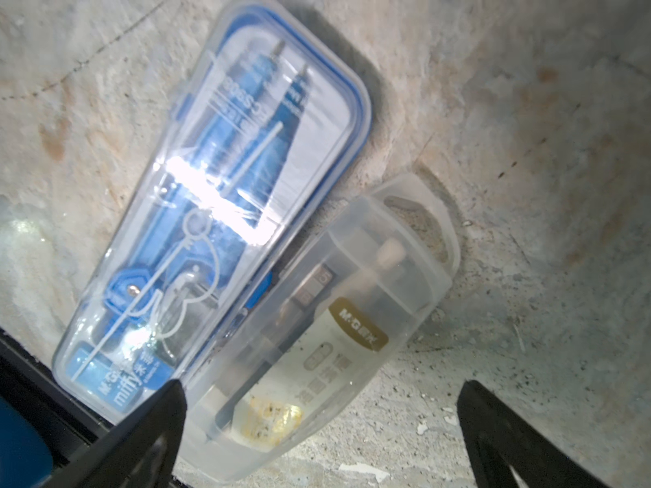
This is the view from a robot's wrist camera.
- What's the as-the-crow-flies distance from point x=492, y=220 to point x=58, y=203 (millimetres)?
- 169 millimeters
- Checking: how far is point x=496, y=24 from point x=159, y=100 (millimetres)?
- 111 millimeters
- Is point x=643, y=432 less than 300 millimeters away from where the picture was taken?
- yes
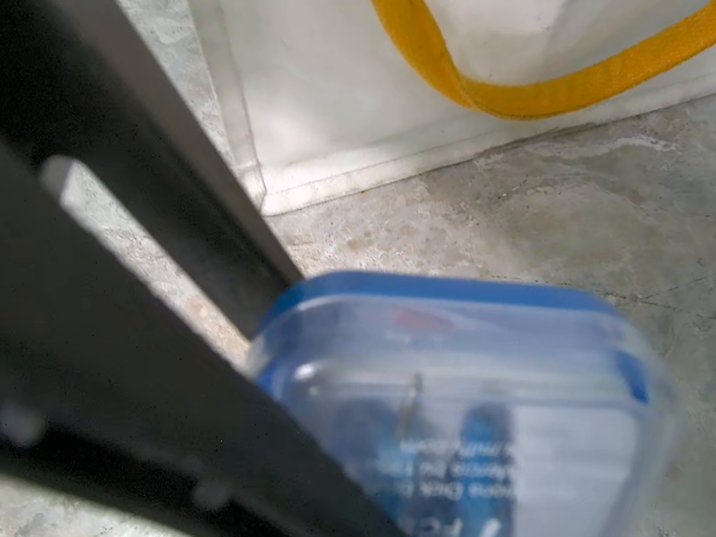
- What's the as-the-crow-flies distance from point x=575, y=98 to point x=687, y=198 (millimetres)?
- 109 millimeters
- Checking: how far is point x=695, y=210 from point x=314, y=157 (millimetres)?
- 228 millimeters
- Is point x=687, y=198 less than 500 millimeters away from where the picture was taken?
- yes
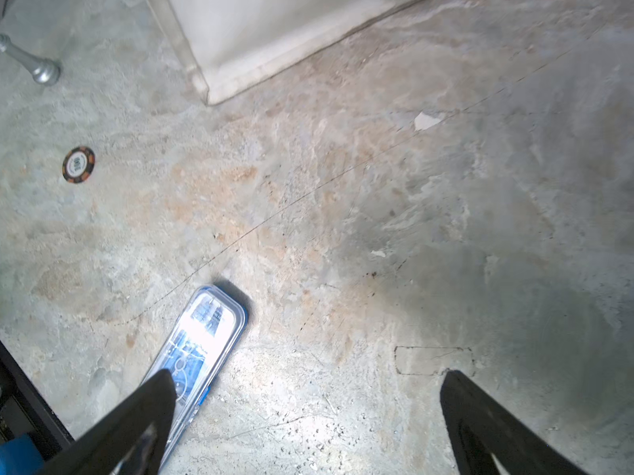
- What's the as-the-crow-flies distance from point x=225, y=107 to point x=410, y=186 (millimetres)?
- 196 millimeters
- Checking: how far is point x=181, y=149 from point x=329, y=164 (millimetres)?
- 156 millimeters
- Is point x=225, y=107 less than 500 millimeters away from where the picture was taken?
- yes
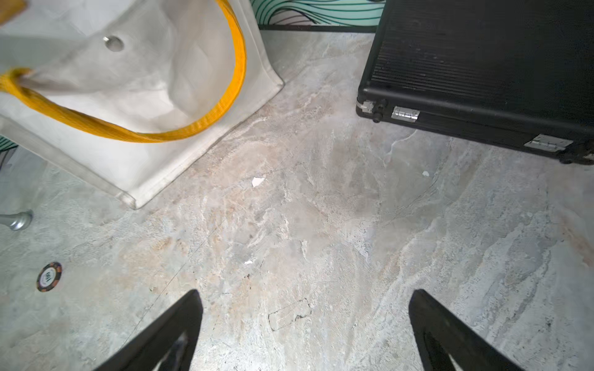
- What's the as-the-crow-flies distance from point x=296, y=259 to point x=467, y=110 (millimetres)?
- 276 millimeters
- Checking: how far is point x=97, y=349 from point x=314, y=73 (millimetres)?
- 513 millimeters
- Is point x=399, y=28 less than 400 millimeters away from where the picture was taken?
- yes
